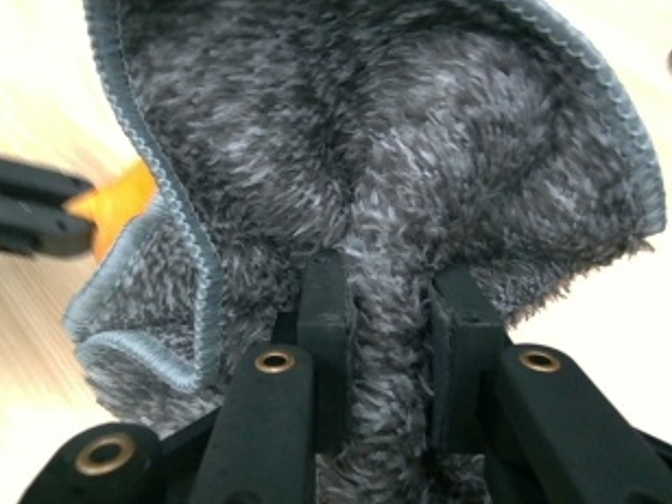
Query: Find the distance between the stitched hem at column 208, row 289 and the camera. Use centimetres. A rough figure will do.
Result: 9 centimetres
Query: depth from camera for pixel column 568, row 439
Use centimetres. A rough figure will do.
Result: 5 centimetres
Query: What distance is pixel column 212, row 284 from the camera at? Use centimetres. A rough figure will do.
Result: 9 centimetres
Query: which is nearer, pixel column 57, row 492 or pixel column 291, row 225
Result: pixel column 57, row 492
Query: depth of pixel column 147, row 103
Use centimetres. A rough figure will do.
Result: 9 centimetres
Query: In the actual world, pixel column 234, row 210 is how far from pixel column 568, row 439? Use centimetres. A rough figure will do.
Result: 7 centimetres
